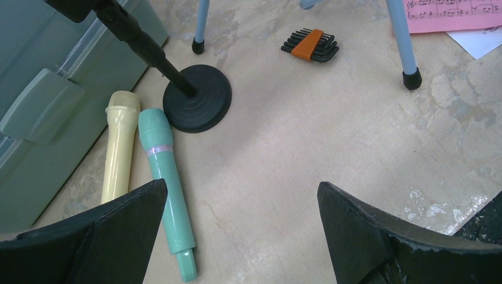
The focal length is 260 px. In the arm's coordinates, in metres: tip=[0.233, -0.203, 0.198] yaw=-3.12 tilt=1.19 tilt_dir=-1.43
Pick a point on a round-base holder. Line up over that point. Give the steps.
Round-base holder: pixel (194, 113)
Where the gripper would land: (287, 210)
Offset right in the picture ≈ -0.127 m
Offset up in the picture ≈ 0.136 m
Picture right, in the arm's axes = (cos(yaw), sin(yaw)) = (cos(-3.12), sin(-3.12)) = (-1.000, -0.022)
Picture up, in the arm's axes = (-sin(yaw), cos(yaw)) = (0.022, -1.000)
Move = offset right · picture right + offset up · picture up = -0.127 · (-1.000, -0.022) + 0.136 · (0.022, -1.000) = (0.130, -0.133) m
New position = tip + move = (0.233, -0.203) + (0.130, -0.133) = (0.363, -0.336) m
Distance to move = √(0.130² + (-0.133)²) = 0.186 m
Already lined up (within 0.02 m)? 0.186 ≥ 0.02, so no
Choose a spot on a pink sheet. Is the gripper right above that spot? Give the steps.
Pink sheet: pixel (433, 15)
Where the gripper would land: (287, 210)
Offset right in the picture ≈ 0.205 m
Offset up in the picture ≈ 0.248 m
Picture right, in the arm's axes = (cos(yaw), sin(yaw)) = (cos(-3.12), sin(-3.12)) = (-1.000, -0.022)
Picture up, in the arm's axes = (-sin(yaw), cos(yaw)) = (0.022, -1.000)
Move = offset right · picture right + offset up · picture up = 0.205 · (-1.000, -0.022) + 0.248 · (0.022, -1.000) = (-0.200, -0.253) m
New position = tip + move = (0.233, -0.203) + (-0.200, -0.253) = (0.033, -0.456) m
Distance to move = √((-0.200)² + (-0.253)²) = 0.323 m
Lined up (within 0.02 m)? 0.323 ≥ 0.02, so no
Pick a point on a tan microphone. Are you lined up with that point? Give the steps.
Tan microphone: pixel (124, 109)
Where the gripper would land: (287, 210)
Offset right in the picture ≈ -0.228 m
Offset up in the picture ≈ 0.143 m
Picture right, in the arm's axes = (cos(yaw), sin(yaw)) = (cos(-3.12), sin(-3.12)) = (-1.000, -0.022)
Picture up, in the arm's axes = (-sin(yaw), cos(yaw)) = (0.022, -1.000)
Move = offset right · picture right + offset up · picture up = -0.228 · (-1.000, -0.022) + 0.143 · (0.022, -1.000) = (0.231, -0.138) m
New position = tip + move = (0.233, -0.203) + (0.231, -0.138) = (0.464, -0.341) m
Distance to move = √(0.231² + (-0.138)²) = 0.269 m
Lined up (within 0.02 m)? 0.269 ≥ 0.02, so no
